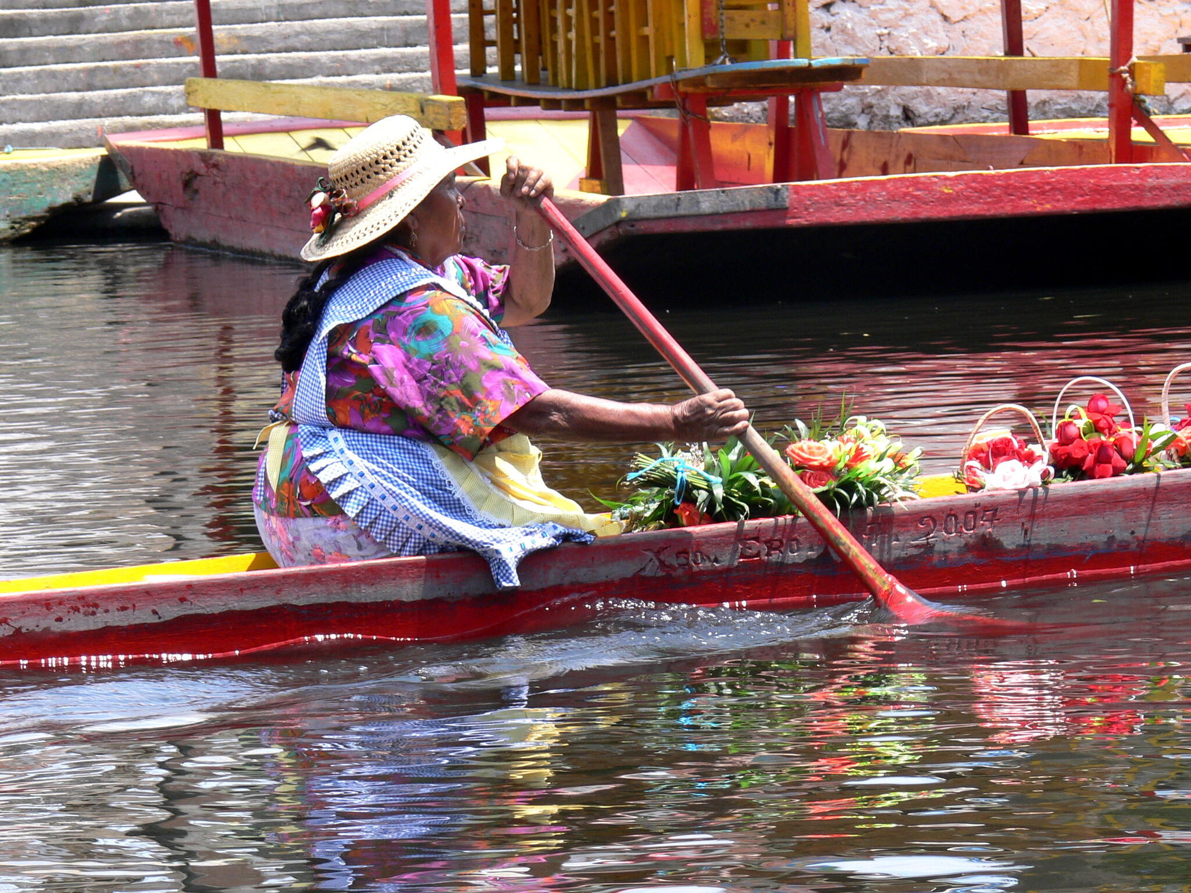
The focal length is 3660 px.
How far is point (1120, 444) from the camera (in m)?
9.242
